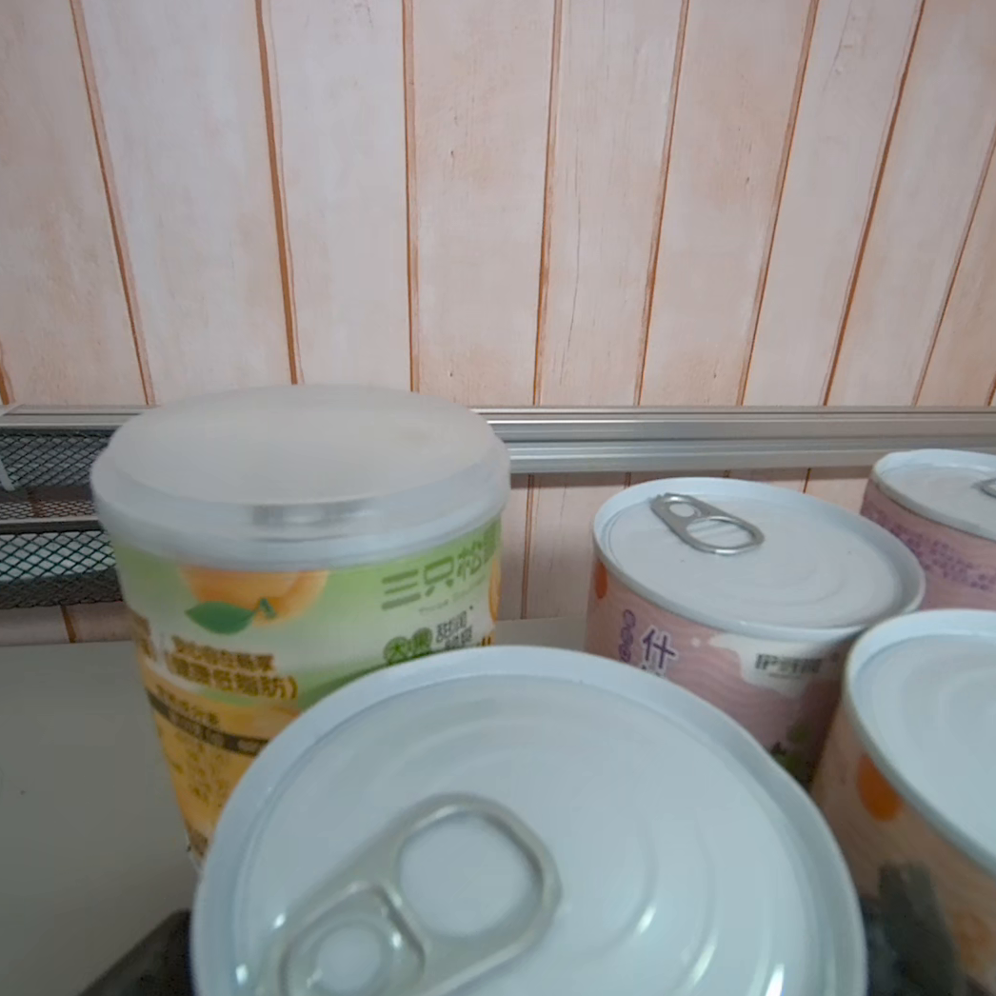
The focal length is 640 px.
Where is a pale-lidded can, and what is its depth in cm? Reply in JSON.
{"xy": [297, 509], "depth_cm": 9.3}
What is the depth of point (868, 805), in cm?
9.5
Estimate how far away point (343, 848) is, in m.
0.075
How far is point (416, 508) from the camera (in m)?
0.100
